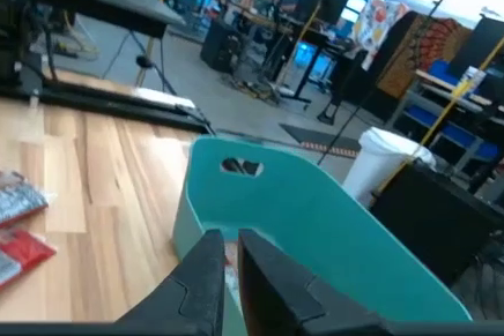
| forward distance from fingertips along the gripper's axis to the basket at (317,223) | 31 centimeters |
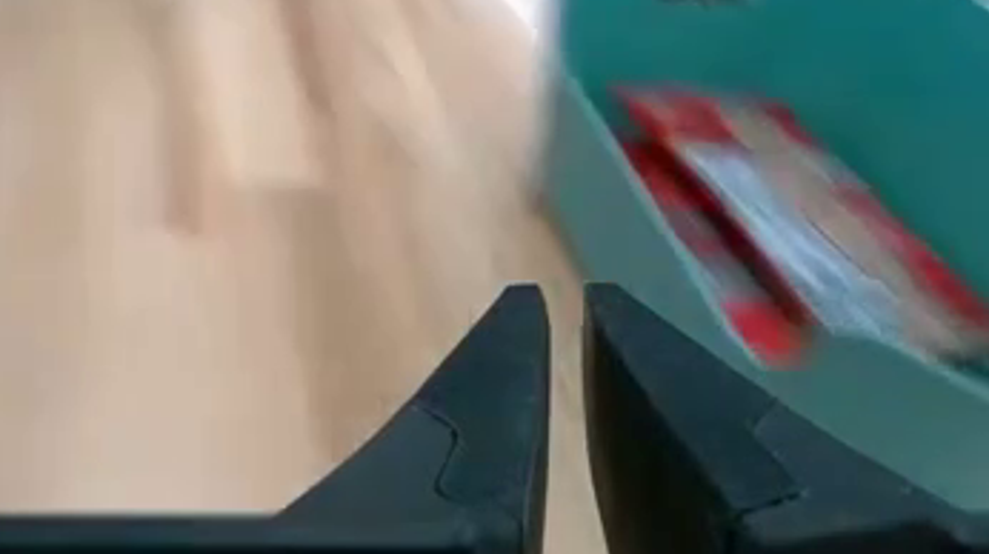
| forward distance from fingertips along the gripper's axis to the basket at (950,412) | 8 centimeters |
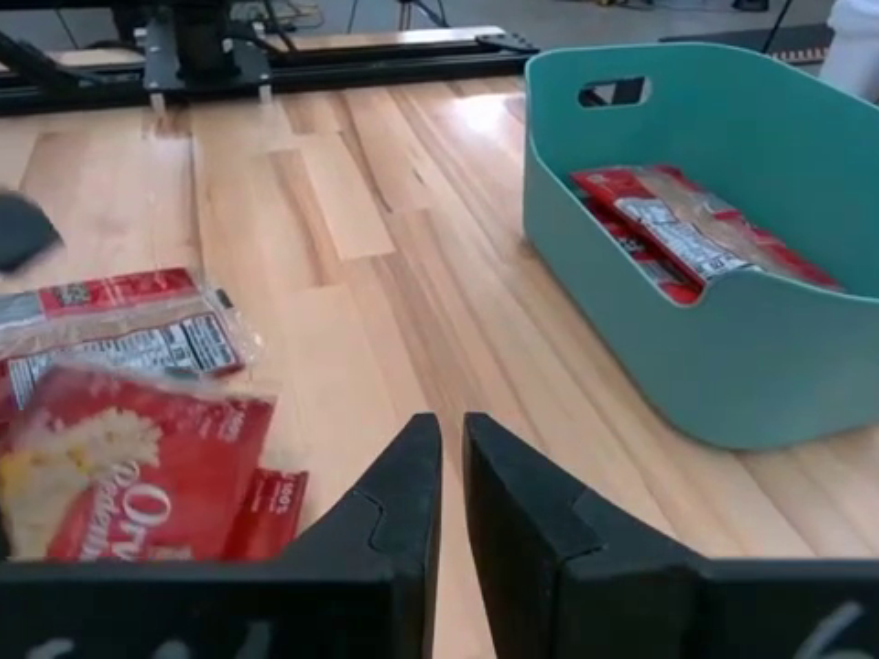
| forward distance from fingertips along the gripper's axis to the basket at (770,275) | 12 centimeters |
